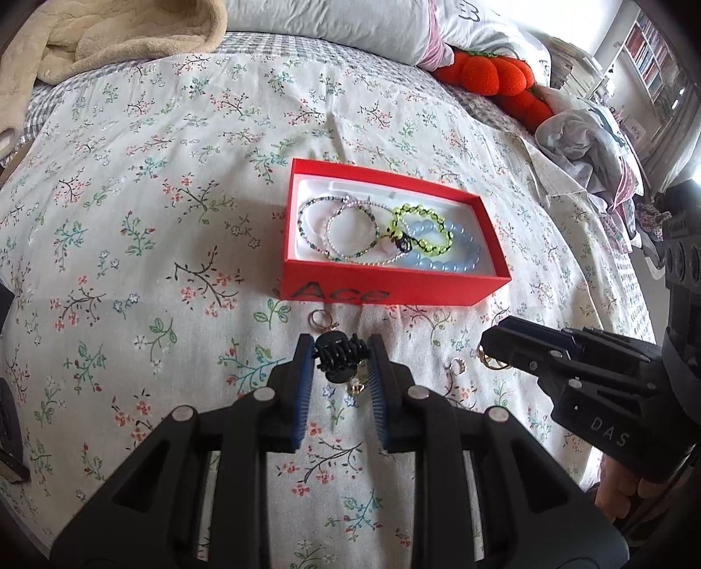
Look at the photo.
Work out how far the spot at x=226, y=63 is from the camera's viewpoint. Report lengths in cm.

29.4 centimeters.

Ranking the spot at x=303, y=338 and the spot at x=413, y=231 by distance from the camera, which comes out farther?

The spot at x=413, y=231.

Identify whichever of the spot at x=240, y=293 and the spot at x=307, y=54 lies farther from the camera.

The spot at x=307, y=54.

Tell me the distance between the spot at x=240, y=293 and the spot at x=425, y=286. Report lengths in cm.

13.4 centimeters.

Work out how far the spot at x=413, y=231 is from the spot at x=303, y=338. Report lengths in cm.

12.8 centimeters.

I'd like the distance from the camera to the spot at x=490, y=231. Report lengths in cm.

21.5 centimeters.

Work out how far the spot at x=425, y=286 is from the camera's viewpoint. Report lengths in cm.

18.7 centimeters.

